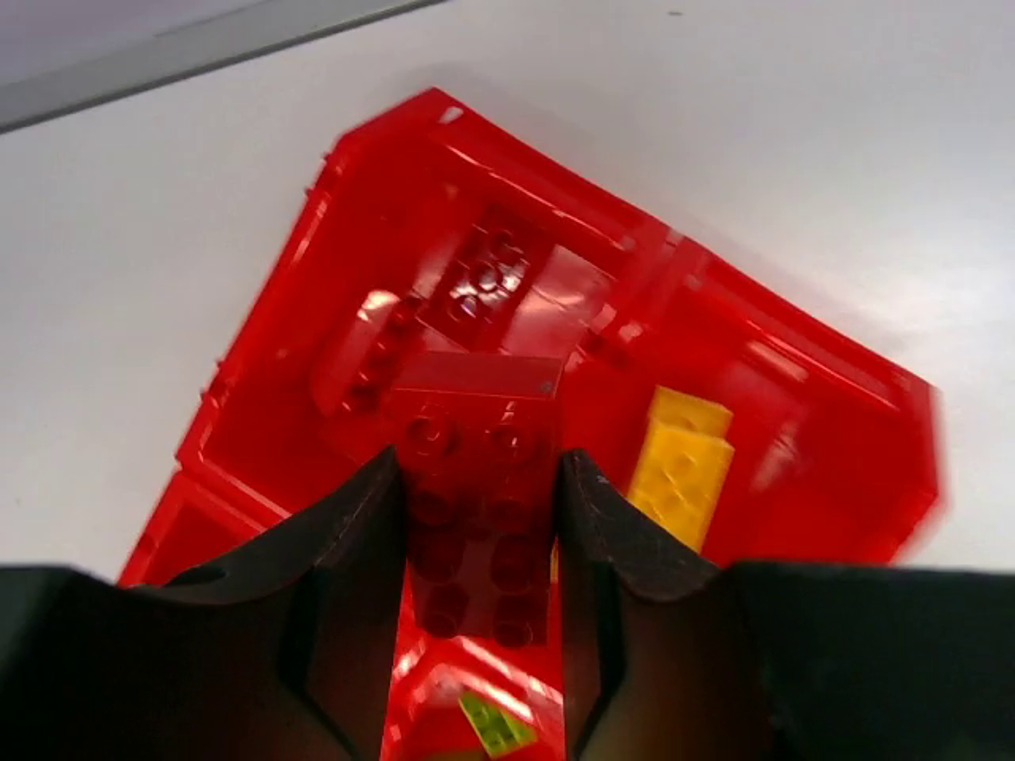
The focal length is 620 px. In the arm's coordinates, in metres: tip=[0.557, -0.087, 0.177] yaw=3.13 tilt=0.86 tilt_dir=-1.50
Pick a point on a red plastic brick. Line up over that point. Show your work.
Red plastic brick: at (476, 555)
Spot straight below the gripper: (478, 460)
Offset right in the picture ≈ 0.002 m
Offset up in the picture ≈ -0.018 m
Picture right, in the arm's axes = (cos(yaw), sin(yaw)) = (cos(3.13), sin(3.13)) = (-1.000, 0.012)
Picture up, in the arm's axes = (-sin(yaw), cos(yaw)) = (-0.012, -1.000)
Move = offset right × picture right + offset up × picture up = 0.002 × (-1.000, 0.012) + (-0.018) × (-0.012, -1.000) = (-0.002, 0.018) m
Target = tip + move = (0.557, -0.087) + (-0.002, 0.018) = (0.555, -0.069) m
Distance to move = √((-0.002)² + 0.018²) = 0.018 m
Lined up before the move (within 0.02 m)? 0.018 < 0.02, so yes
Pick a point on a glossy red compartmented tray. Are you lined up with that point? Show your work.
Glossy red compartmented tray: at (841, 428)
Spot straight below the gripper: (478, 460)
Offset right in the picture ≈ 0.140 m
Offset up in the picture ≈ -0.002 m
Picture right, in the arm's axes = (cos(yaw), sin(yaw)) = (cos(3.13), sin(3.13)) = (-1.000, 0.012)
Picture up, in the arm's axes = (-sin(yaw), cos(yaw)) = (-0.012, -1.000)
Move = offset right × picture right + offset up × picture up = 0.140 × (-1.000, 0.012) + (-0.002) × (-0.012, -1.000) = (-0.140, 0.004) m
Target = tip + move = (0.557, -0.087) + (-0.140, 0.004) = (0.417, -0.083) m
Distance to move = √((-0.140)² + 0.004²) = 0.140 m
Lined up (within 0.02 m)? 0.140 ≥ 0.02, so no
